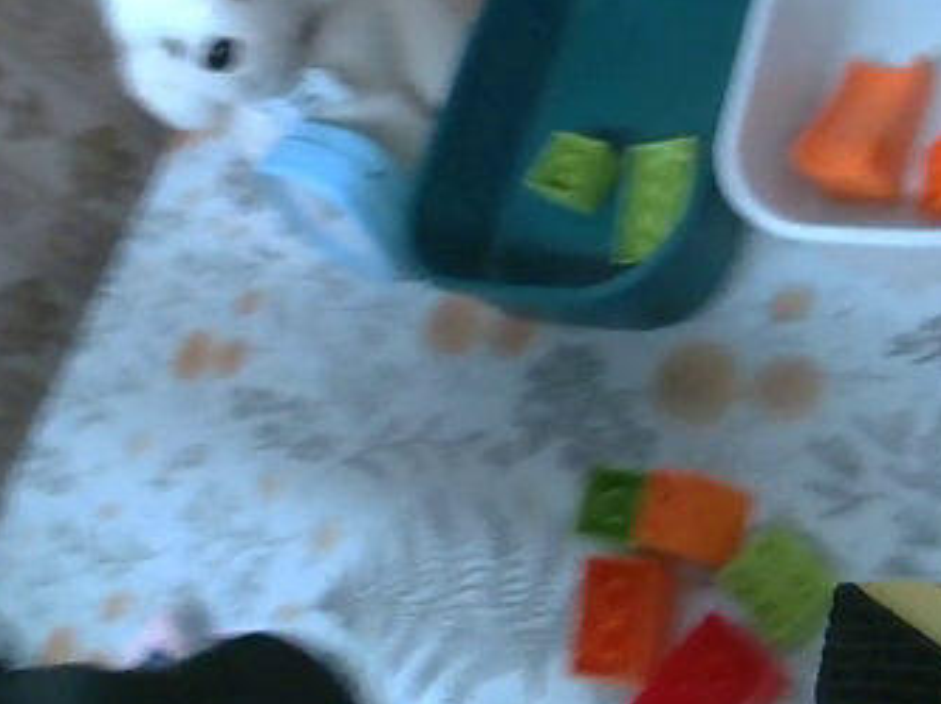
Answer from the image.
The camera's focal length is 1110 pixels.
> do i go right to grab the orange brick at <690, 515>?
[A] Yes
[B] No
[A]
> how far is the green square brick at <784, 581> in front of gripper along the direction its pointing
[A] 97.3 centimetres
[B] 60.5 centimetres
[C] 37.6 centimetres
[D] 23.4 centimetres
[D]
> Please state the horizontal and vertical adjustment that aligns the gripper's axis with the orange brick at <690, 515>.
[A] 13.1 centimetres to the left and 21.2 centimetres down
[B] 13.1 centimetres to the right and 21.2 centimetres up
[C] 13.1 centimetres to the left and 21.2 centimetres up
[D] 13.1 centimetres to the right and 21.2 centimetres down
[D]
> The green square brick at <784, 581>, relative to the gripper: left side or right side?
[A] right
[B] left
[A]
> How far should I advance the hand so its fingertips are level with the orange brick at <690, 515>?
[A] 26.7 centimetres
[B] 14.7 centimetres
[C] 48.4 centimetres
[A]
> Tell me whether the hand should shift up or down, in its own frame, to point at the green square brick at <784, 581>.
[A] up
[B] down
[B]
